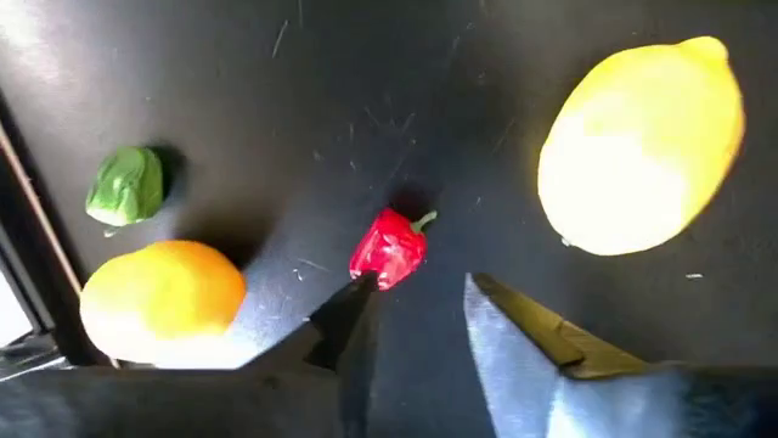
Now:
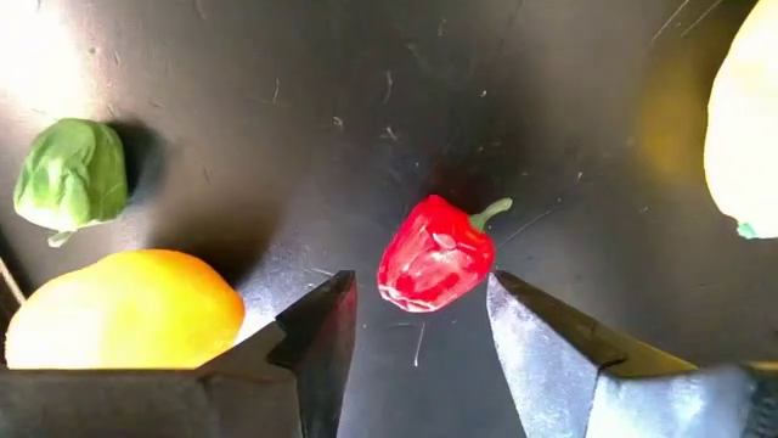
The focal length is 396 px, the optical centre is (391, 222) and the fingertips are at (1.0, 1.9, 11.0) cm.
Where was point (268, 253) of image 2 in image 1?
[265, 245]
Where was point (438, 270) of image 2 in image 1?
[388, 259]
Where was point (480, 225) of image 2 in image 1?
[417, 230]
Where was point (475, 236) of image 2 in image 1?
[413, 237]
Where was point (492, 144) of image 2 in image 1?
[421, 176]
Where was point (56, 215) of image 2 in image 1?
[114, 215]
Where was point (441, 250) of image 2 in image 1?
[390, 245]
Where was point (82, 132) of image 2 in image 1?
[135, 156]
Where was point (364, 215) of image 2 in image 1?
[336, 219]
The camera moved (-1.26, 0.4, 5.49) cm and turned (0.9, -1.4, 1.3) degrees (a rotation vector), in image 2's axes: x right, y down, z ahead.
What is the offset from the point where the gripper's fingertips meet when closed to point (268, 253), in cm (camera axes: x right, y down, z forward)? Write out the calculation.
Match in image 1: (265, 245)
Lens distortion: small
Corrected for the turn = (265, 245) rotated by (-0.9, 1.4, -1.3) degrees = (276, 254)
Disparity in x = 276 - 268 = 8 px, too small to triangulate
Estimated depth ≈ 14.3 cm
Right of the camera = (x - centre x) × depth / focal length = (268 - 391) × 14.3 / 396 = -4.4 cm
Down from the camera = (y - centre y) × depth / focal length = (253 - 222) × 14.3 / 396 = 1.1 cm
From the fingertips = (right, down, depth) - fingertips = (-4.4, 1.1, 14.3) - (1.0, 1.9, 11.0) = (-5.4, -0.8, 3.3) cm
Would closing now pinch that exact spot? no
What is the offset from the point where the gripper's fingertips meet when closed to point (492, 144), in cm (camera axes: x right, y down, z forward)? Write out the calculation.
Match in image 1: (421, 176)
Lens distortion: small
Corrected for the turn = (421, 176) rotated by (-0.9, 1.4, -1.3) degrees = (430, 181)
Disparity in x = 430 - 492 = -62 px
Pixels from centre = 430 - 391 = 39 px
Depth = (focal length × move right - pixels from centre × move ahead) / disparity = (396 × (-1.26) - 39 × 5.49) / (-62) = (-498.96 - 214.11) / (-62) = -713.07 / (-62) = 11.5 cm
Right of the camera = (x - centre x) × depth / focal length = (492 - 391) × 11.5 / 396 = 2.9 cm
Down from the camera = (y - centre y) × depth / focal length = (144 - 222) × 11.5 / 396 = -2.3 cm
From the fingertips = (right, down, depth) - fingertips = (2.9, -2.3, 11.5) - (1.0, 1.9, 11.0) = (1.9, -4.2, 0.5) cm
Would closing now pinch that exact spot? no
